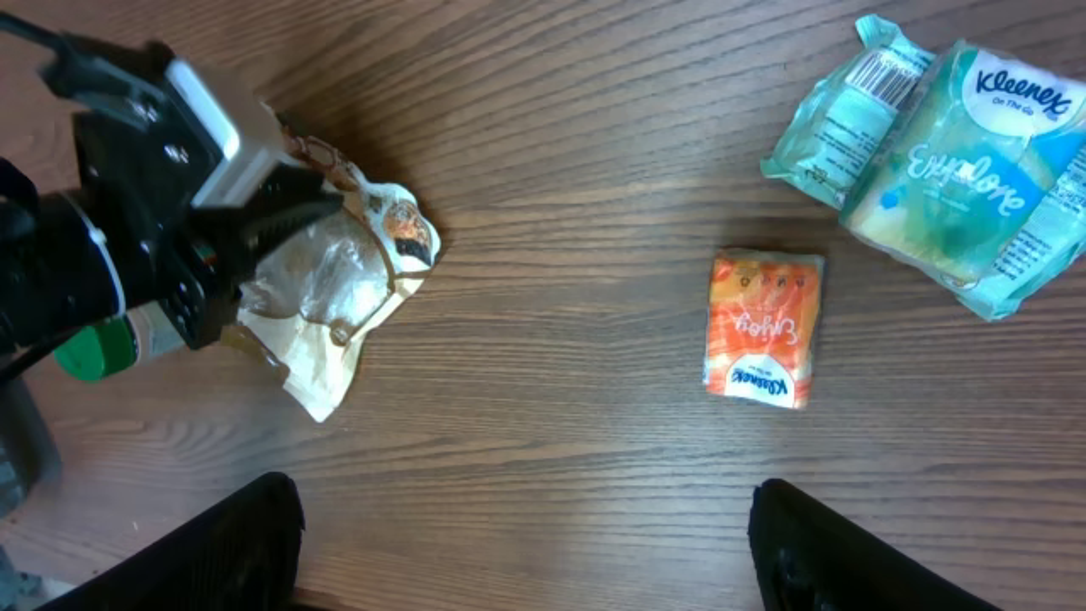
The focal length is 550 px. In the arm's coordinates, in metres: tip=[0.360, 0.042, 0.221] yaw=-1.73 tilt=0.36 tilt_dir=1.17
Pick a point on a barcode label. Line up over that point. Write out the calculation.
Barcode label: pixel (879, 77)
Going straight down, the gripper lands at: (688, 234)
Gap right in the image: about 0.073 m
Gap up in the image: about 0.077 m
Image right, in the arm's axes = (cos(yaw), sin(yaw)) = (cos(-1.73), sin(-1.73)) = (-0.159, -0.987)
Image up, in the arm's axes = (-sin(yaw), cos(yaw)) = (0.987, -0.159)
Move = gap right * image right + gap up * image up = 0.073 * (-0.159, -0.987) + 0.077 * (0.987, -0.159) = (0.064, -0.084) m
New position = tip + move = (0.360, 0.042) + (0.064, -0.084) = (0.424, -0.042) m
Length of the move = sqrt(0.064^2 + (-0.084)^2) = 0.106 m
Lined up to begin with (within 0.02 m)? 0.106 >= 0.02, so no
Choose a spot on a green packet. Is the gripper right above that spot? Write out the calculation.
Green packet: pixel (845, 112)
Going straight down, the gripper lands at: (688, 234)
Gap right in the image: about 0.063 m
Gap up in the image: about 0.063 m
Image right, in the arm's axes = (cos(yaw), sin(yaw)) = (cos(-1.73), sin(-1.73)) = (-0.159, -0.987)
Image up, in the arm's axes = (-sin(yaw), cos(yaw)) = (0.987, -0.159)
Move = gap right * image right + gap up * image up = 0.063 * (-0.159, -0.987) + 0.063 * (0.987, -0.159) = (0.052, -0.072) m
New position = tip + move = (0.360, 0.042) + (0.052, -0.072) = (0.412, -0.030) m
Length of the move = sqrt(0.052^2 + (-0.072)^2) = 0.089 m
Lined up (within 0.02 m)? 0.089 >= 0.02, so no
